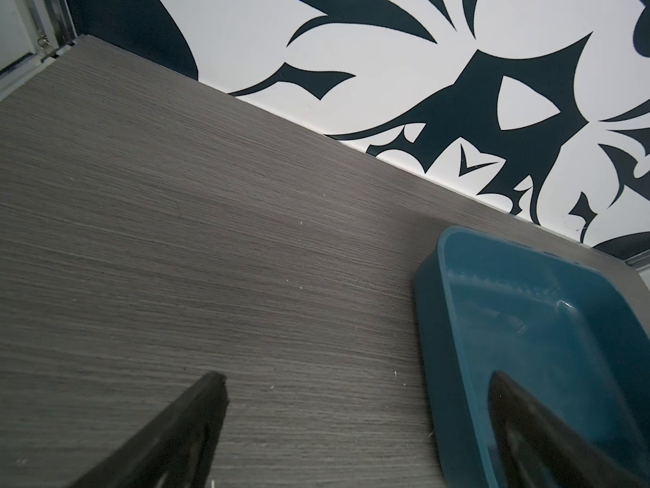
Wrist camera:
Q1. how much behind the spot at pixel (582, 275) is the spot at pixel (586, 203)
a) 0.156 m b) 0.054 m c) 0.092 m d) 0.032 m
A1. a

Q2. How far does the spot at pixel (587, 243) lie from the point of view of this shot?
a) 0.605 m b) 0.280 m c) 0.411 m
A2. a

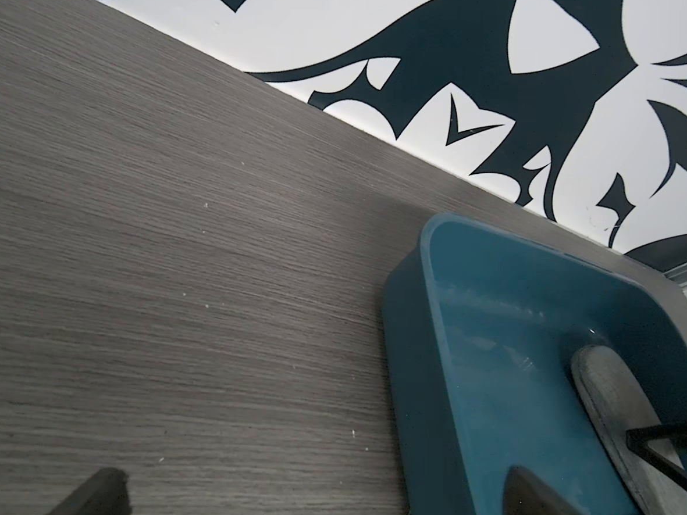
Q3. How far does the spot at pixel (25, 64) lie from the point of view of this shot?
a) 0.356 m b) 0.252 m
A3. b

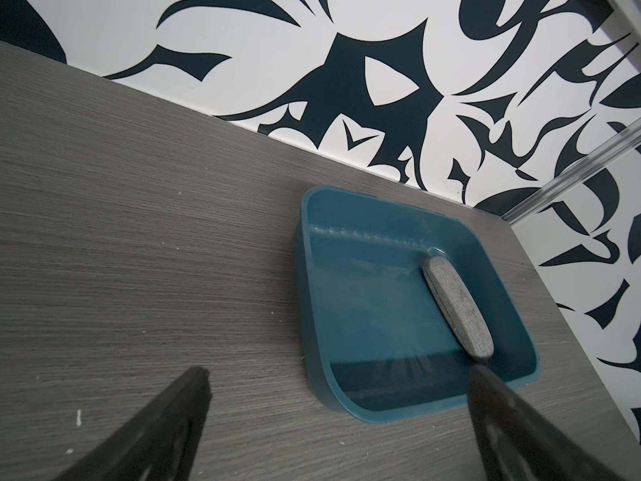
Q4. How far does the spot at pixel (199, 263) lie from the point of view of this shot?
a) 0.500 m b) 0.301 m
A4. b

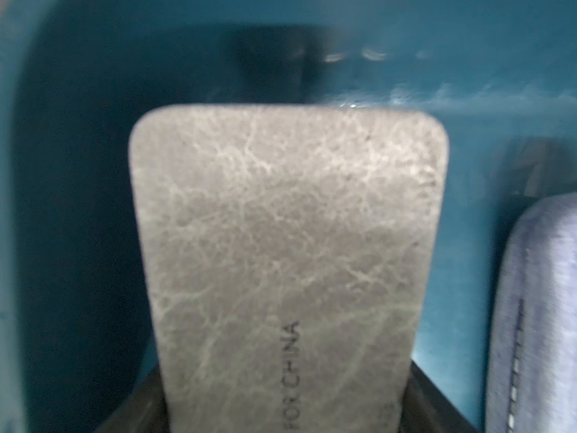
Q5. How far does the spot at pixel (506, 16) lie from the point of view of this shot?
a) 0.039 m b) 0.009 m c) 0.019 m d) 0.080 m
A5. d

